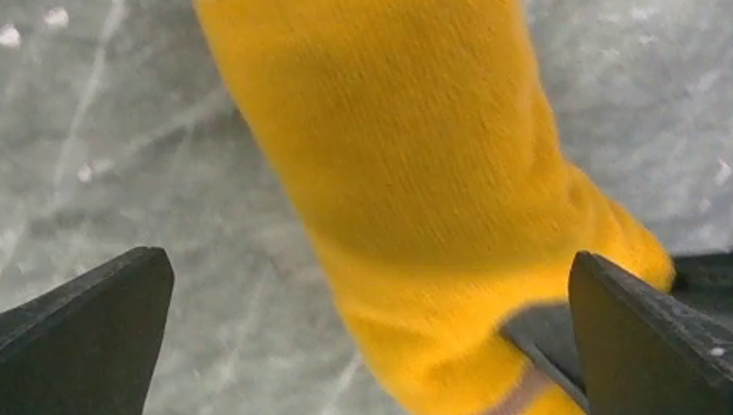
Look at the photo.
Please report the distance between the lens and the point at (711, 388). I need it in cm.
8.2 cm
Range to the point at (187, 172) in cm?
18.8 cm
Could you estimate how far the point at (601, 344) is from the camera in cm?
12.6 cm
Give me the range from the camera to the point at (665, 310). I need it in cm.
10.7 cm
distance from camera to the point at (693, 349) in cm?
9.2 cm
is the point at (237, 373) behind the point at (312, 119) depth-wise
yes
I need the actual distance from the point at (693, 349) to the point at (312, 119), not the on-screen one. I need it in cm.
9.2 cm
